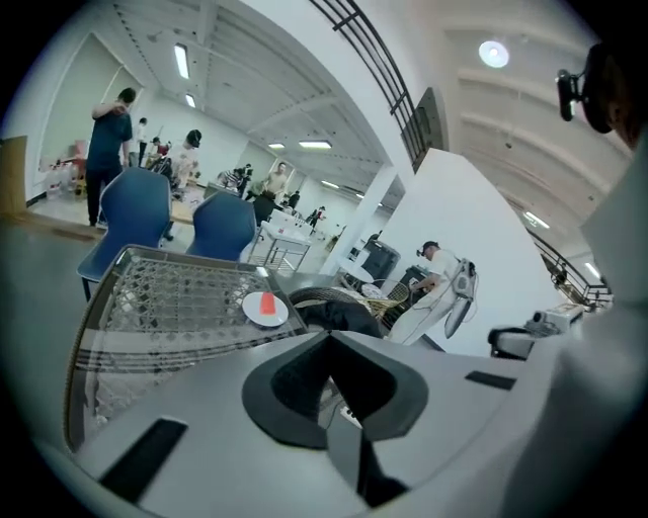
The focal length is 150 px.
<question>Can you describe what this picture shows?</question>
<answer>A wide-angle view of a large white room with a gripper in front, a lattice-patterned table holding a white plate with a red item, two blue chairs, and several people around the room.</answer>
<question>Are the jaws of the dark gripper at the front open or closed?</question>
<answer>Open</answer>
<question>Quick one: depth of the slice at (268, 303)?</question>
<answer>~0.47 metres</answer>
<question>I'd like the distance from the camera to point (214, 144).</question>
<answer>~3.70 metres</answer>
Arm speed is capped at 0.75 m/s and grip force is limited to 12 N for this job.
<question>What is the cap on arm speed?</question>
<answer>0.75 m/s</answer>
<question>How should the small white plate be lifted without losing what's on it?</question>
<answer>Keep it level, lift slowly</answer>
